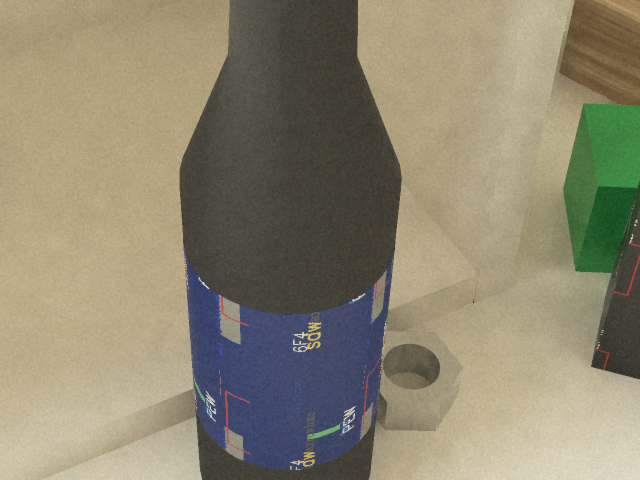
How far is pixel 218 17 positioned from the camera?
58.2 centimetres

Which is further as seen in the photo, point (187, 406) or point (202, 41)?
point (202, 41)

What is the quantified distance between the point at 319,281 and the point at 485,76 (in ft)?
0.431

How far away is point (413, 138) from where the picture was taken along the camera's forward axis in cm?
48.7

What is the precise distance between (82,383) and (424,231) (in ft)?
0.480

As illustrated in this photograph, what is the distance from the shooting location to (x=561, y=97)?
57.6 centimetres

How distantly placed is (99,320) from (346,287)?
0.502 feet

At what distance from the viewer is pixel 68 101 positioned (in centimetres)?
53.8

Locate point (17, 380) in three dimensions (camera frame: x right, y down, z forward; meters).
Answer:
(-0.106, 0.049, 0.435)

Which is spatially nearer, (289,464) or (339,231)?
(339,231)

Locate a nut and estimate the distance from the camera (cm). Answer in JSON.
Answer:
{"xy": [426, 364], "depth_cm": 45.7}

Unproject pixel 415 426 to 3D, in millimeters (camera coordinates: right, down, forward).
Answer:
(34, 66, 444)

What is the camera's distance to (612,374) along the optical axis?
0.466 meters

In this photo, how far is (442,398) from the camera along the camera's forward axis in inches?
17.13

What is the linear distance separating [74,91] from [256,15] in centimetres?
27.7

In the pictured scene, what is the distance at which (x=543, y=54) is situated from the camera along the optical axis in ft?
1.329

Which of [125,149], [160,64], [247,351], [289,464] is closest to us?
[247,351]

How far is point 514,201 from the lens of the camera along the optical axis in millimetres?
454
